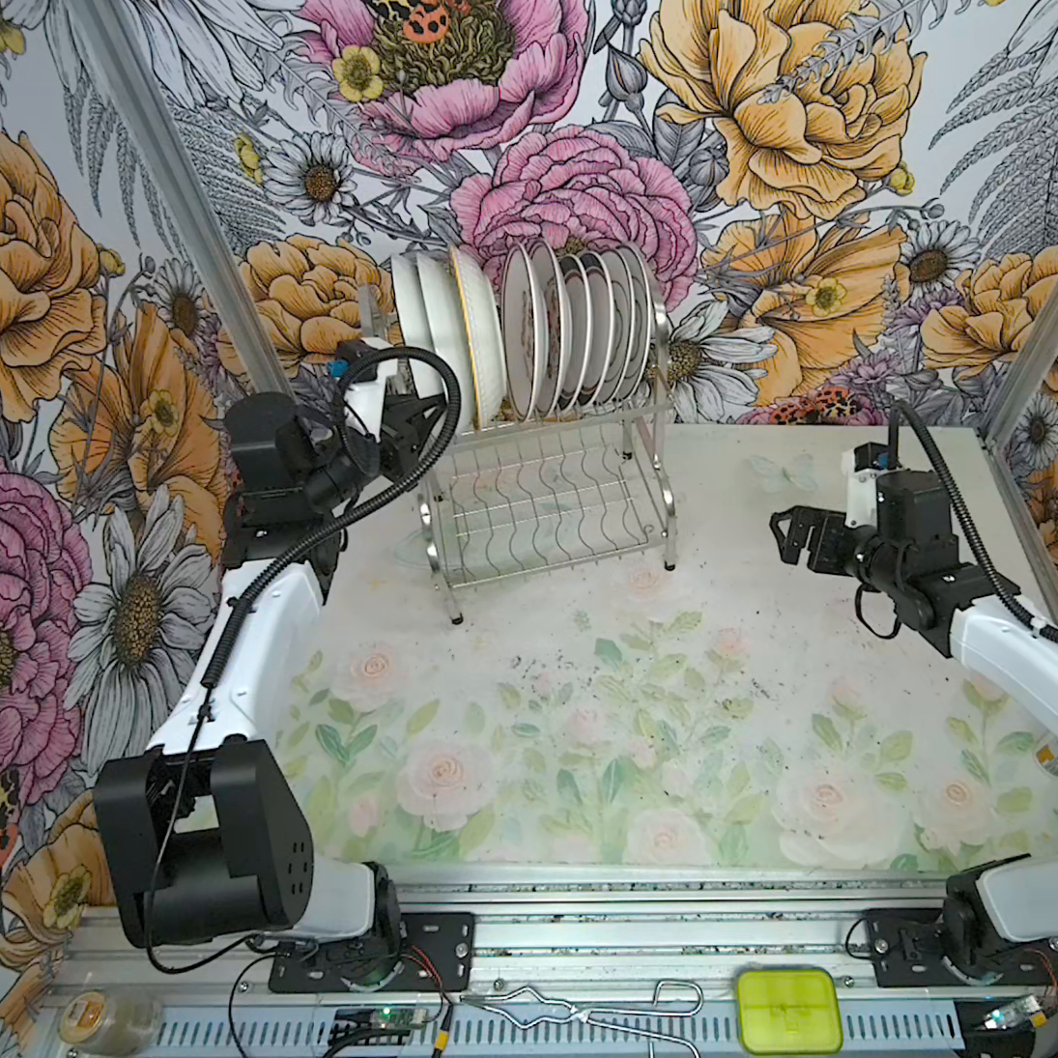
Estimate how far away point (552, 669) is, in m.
0.96
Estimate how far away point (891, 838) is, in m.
0.83
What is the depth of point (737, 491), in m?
1.17
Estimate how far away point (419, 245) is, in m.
1.02
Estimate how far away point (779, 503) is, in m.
1.11
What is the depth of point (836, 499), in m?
1.12
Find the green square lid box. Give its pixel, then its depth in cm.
(800, 999), 72.8 cm
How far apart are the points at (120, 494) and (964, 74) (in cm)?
109.2
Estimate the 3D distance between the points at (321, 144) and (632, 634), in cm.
74.0
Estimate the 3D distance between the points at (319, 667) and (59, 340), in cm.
47.4
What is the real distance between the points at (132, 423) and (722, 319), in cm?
79.1
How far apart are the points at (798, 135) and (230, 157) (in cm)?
71.0
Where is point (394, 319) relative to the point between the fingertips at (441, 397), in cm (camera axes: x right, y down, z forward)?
-3.0, -6.7, -6.2
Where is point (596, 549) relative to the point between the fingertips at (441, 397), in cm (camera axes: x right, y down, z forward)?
15.6, 17.7, 25.3
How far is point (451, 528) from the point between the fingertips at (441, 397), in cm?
34.8
